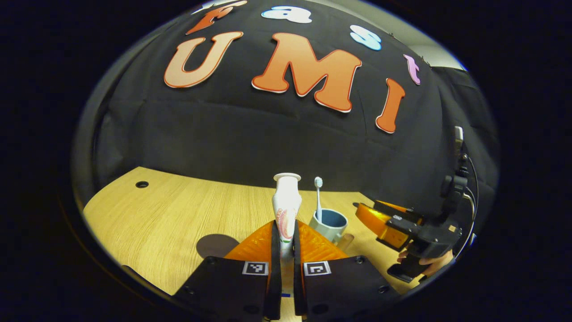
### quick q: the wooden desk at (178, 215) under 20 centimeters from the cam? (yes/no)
No

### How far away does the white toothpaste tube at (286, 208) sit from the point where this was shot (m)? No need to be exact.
About 0.13 meters.

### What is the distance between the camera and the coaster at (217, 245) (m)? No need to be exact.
0.24 meters from the camera.

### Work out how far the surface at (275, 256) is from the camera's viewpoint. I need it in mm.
Its depth is about 83 millimeters.

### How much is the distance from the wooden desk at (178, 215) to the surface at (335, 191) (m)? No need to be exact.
About 0.65 meters.

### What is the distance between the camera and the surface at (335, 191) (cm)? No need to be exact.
It's roughly 65 centimeters from the lens.

